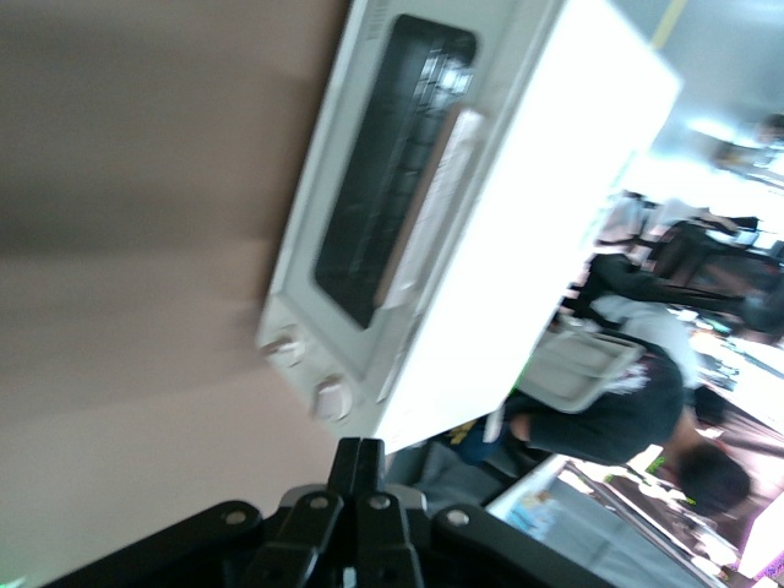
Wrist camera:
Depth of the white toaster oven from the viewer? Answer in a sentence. The white toaster oven is at a depth of 285 mm.
